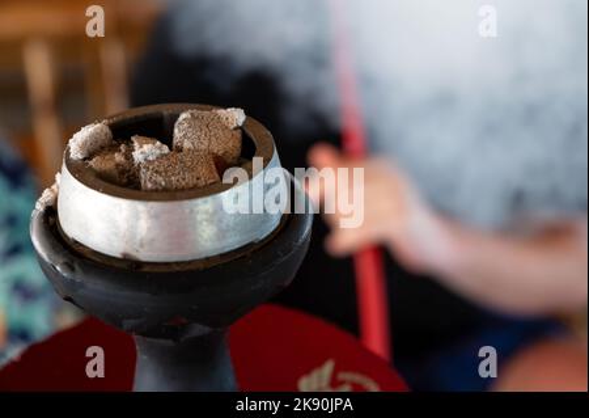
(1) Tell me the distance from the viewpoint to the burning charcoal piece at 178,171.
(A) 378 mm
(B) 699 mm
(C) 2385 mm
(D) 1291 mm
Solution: (A)
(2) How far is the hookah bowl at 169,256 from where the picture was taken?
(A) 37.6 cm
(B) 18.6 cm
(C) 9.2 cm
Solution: (A)
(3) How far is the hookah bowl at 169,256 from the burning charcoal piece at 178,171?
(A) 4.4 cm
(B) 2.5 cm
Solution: (B)
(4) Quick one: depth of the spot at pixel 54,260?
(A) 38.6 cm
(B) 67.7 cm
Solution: (A)
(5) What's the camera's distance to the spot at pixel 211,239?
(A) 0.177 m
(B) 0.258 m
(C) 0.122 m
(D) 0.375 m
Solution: (D)
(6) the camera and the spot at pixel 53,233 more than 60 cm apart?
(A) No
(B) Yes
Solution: (A)
